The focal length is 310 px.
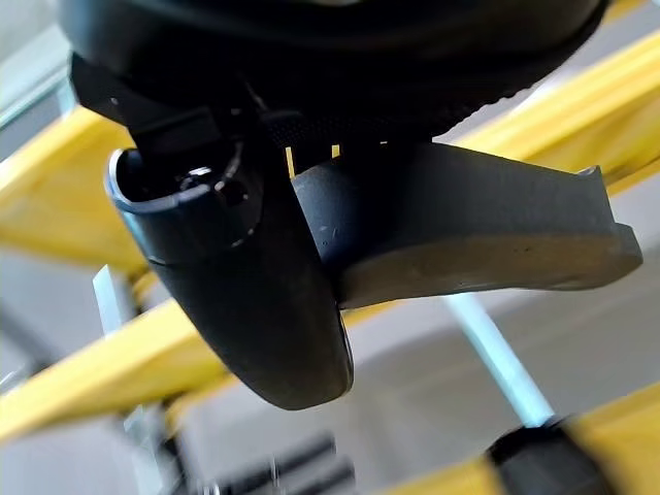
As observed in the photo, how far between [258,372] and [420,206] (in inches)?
2.45

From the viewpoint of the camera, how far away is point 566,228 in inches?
4.17

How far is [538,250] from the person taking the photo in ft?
0.34

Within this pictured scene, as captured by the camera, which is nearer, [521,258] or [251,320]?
[251,320]

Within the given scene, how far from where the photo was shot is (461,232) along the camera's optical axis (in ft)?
0.28

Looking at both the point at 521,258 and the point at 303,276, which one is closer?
the point at 303,276

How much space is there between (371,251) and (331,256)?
1.1cm

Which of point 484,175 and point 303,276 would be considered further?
point 484,175

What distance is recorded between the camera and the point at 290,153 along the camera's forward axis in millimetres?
91

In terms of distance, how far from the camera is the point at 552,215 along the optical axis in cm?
10.5

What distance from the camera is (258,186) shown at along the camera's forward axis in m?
0.06

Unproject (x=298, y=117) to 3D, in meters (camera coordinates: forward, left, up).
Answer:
(0.061, 0.006, 0.028)

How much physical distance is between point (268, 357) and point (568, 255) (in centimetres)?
10.9

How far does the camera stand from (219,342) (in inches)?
2.84

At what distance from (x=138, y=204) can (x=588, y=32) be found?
0.08 meters

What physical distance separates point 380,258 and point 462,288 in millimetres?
35

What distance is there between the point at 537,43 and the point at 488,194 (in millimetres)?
47

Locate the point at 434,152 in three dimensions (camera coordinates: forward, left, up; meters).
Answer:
(0.092, -0.032, 0.031)

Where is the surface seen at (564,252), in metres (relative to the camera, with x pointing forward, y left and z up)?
(0.108, -0.083, 0.002)

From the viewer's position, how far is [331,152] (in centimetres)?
9.8

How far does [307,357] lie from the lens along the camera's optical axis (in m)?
0.08
